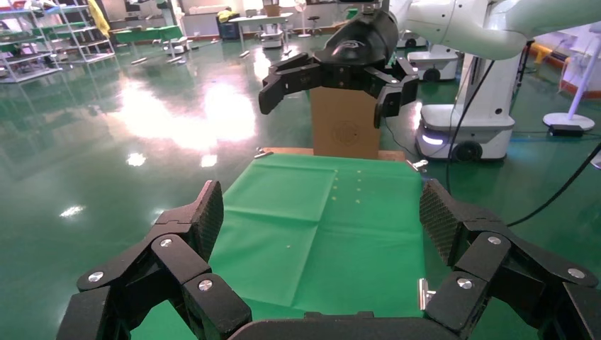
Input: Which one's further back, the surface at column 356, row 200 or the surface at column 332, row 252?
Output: The surface at column 356, row 200.
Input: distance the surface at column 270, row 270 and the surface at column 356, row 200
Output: Roughly 0.35 m.
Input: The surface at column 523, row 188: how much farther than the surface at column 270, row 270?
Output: Roughly 1.30 m.
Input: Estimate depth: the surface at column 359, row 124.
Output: Roughly 1.88 m.
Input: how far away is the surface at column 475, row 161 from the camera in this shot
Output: Roughly 2.28 m.
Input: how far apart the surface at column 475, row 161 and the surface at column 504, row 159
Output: Roughly 0.23 m.
